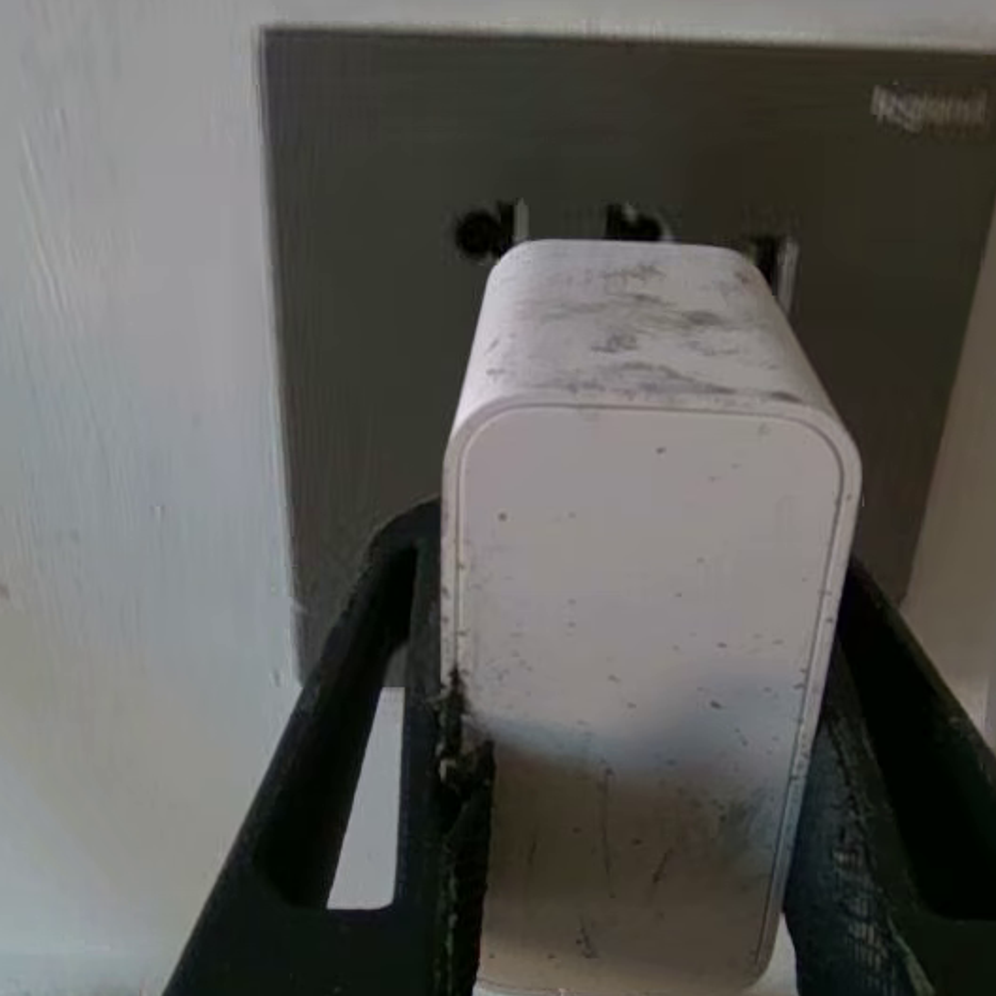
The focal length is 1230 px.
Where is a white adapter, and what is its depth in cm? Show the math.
Location: (656, 462)
Endpoints: (443, 608), (831, 634)
Size in the image = √((831 - 443)² + (634 - 608)²) = 389 px
Physical size ≈ 3.0 cm
Depth = focal length × physical size / size in the image = 1230 × 3.0 / 389 = 9.5 cm
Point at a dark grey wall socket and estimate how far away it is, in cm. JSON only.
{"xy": [806, 155], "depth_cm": 15.0}
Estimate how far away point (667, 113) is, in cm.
14.7
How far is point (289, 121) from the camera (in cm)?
14.6
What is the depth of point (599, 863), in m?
0.104
